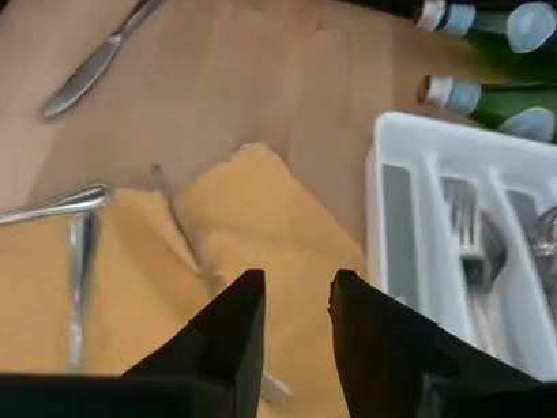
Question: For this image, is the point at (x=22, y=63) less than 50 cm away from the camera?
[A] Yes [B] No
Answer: [A] Yes

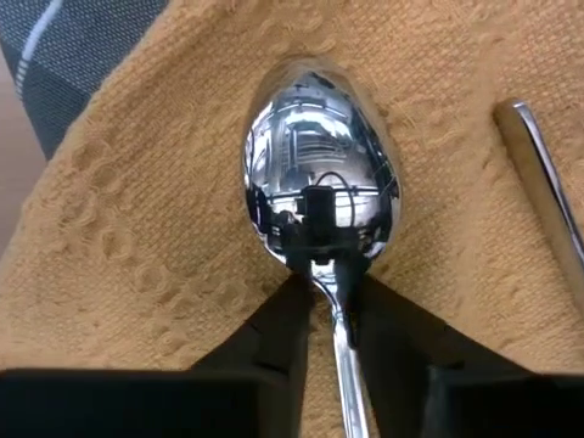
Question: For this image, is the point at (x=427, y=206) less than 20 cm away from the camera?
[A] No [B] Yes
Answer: [B] Yes

